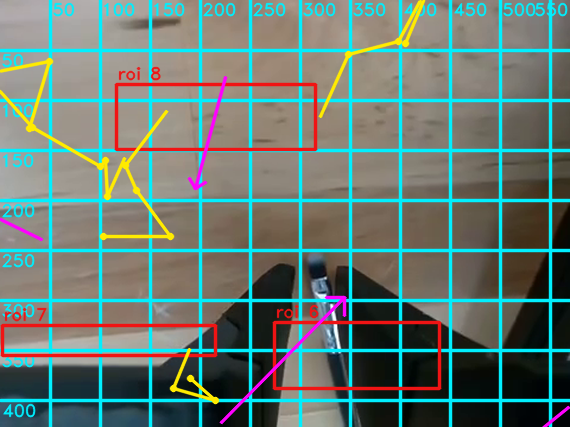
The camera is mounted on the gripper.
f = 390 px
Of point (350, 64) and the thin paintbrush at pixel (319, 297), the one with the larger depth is the thin paintbrush at pixel (319, 297).
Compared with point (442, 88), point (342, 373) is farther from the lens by 0.047 m.
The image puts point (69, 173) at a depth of 0.072 m.
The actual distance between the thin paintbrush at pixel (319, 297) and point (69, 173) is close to 0.065 m.
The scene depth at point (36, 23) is 0.060 m.
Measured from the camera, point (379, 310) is 0.076 m away.
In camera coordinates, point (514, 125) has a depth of 0.080 m.
